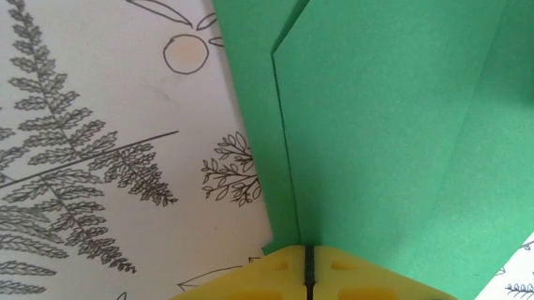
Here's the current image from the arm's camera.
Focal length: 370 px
Measured against the claw, the plain bright-green paper sheet at [405, 39] lies right.
In image space, the end effector points at the plain bright-green paper sheet at [405, 39] after moving up.
